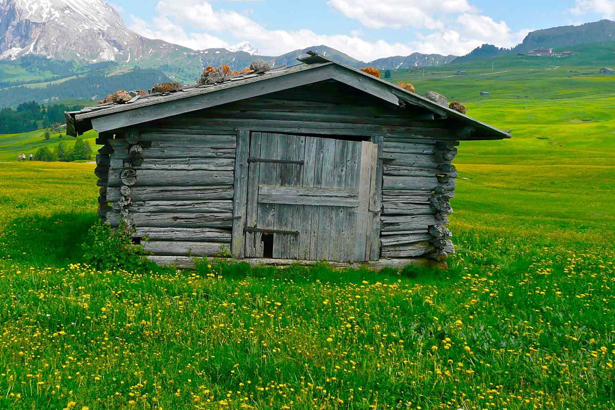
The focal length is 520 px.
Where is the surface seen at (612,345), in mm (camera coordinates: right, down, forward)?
(3826, 1759, 6504)

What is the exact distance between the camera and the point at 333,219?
36.5ft

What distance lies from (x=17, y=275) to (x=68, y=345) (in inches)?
126

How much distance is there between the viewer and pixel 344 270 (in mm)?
10727

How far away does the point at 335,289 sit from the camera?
876 centimetres

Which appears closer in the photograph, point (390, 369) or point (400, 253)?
point (390, 369)

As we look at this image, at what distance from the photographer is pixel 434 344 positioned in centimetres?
653

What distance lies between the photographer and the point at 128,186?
10.2m

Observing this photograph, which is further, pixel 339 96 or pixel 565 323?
pixel 339 96

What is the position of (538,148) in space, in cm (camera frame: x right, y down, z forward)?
(3449, -845, 7750)

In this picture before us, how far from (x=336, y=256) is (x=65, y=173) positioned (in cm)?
3837

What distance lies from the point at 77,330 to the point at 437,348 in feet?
14.3

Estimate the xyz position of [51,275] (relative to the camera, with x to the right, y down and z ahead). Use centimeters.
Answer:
(-404, 112, 820)

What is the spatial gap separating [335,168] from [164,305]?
16.6 ft

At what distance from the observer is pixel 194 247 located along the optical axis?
34.9 ft

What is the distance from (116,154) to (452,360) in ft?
24.3

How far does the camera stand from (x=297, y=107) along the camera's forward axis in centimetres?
1089

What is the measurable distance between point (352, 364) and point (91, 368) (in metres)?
2.69

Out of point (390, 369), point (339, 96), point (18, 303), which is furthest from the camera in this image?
point (339, 96)

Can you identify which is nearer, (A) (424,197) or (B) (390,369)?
(B) (390,369)

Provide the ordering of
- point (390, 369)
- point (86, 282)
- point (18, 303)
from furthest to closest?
point (86, 282)
point (18, 303)
point (390, 369)

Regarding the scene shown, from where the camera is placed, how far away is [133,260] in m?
9.98

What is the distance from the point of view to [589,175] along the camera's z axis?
47.9m
